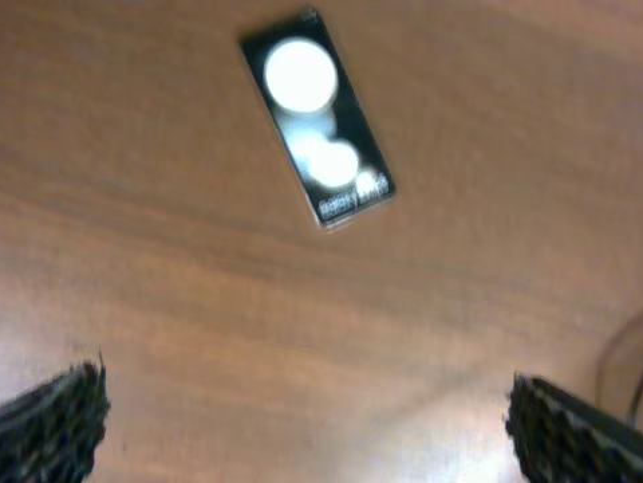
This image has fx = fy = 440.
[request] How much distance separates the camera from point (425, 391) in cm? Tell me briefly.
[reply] Depth: 37.1 centimeters.
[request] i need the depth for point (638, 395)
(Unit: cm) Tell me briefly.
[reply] About 39.7 centimeters.
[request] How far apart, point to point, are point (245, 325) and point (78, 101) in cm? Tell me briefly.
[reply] I get 21.8 centimeters.
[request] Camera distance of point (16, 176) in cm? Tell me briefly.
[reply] Around 32.7 centimeters.
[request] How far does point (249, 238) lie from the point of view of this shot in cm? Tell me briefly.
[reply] It's roughly 35.1 centimeters from the lens.
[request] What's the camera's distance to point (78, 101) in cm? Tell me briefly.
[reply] Somewhere near 33.3 centimeters.
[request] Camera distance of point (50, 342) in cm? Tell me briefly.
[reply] 33.1 centimeters or so.
